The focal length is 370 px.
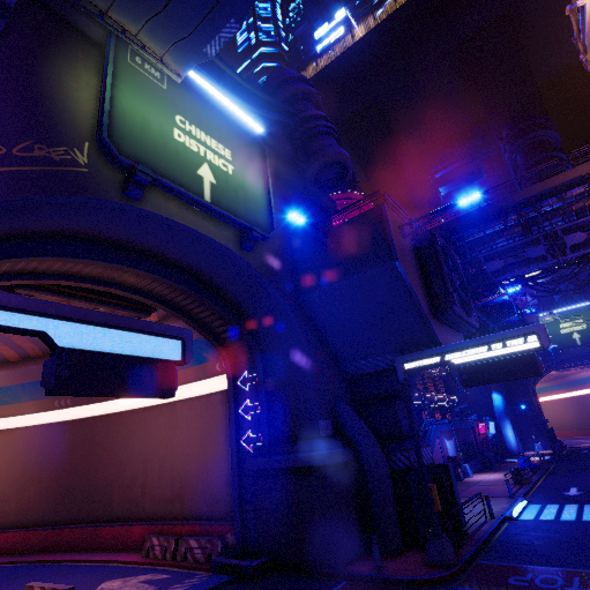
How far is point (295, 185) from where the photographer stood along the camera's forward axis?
20.7 m

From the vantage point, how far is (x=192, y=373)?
21062 mm

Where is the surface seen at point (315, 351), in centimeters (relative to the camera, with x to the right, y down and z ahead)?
(95, 266, 1719)

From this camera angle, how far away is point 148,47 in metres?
11.0

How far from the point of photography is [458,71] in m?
73.1

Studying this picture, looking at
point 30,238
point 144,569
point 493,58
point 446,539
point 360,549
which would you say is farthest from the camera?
point 493,58

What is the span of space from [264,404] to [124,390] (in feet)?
34.7

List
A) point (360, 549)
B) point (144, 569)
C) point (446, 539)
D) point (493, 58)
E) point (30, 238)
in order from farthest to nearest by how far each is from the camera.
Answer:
point (493, 58) > point (144, 569) > point (360, 549) > point (446, 539) > point (30, 238)

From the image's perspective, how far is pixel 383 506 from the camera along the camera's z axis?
47.7 feet

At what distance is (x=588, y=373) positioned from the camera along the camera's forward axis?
66708 millimetres

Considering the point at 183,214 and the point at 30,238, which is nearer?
the point at 30,238

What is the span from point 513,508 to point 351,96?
76908 millimetres

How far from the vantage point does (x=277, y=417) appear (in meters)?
16.8

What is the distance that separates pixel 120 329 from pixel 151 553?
15.8m

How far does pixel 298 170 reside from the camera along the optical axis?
20518 mm

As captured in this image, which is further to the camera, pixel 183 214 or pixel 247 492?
pixel 247 492

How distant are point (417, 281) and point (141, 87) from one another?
41.7 feet

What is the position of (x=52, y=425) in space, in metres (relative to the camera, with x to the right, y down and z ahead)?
(-16.75, 9.03, 24.81)

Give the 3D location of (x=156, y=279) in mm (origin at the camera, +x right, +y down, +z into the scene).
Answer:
(-5635, -586, 14844)

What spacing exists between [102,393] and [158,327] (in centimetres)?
194

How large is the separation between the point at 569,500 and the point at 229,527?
62.0 feet

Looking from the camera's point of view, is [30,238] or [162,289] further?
[162,289]

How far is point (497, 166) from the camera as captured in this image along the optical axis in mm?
74155
